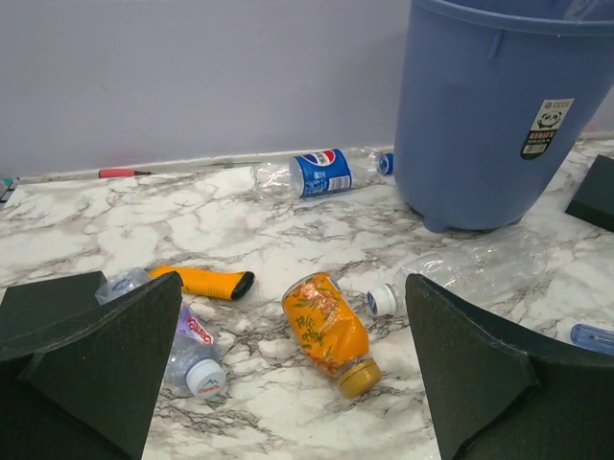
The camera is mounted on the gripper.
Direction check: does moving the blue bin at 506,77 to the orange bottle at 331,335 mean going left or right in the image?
left
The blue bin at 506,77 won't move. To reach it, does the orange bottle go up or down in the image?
up
